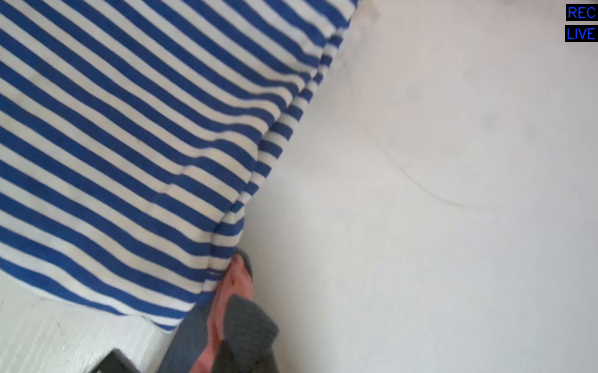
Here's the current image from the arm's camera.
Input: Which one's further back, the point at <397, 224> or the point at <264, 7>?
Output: The point at <397, 224>.
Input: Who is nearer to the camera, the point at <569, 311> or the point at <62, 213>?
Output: The point at <62, 213>.
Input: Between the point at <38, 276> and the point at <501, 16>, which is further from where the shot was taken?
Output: The point at <501, 16>.
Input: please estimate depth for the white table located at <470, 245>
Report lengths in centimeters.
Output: 21.0 cm.
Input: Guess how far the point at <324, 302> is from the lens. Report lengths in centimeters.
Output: 18.8 cm.
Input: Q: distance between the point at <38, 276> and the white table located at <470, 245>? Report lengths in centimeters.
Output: 22.8 cm.
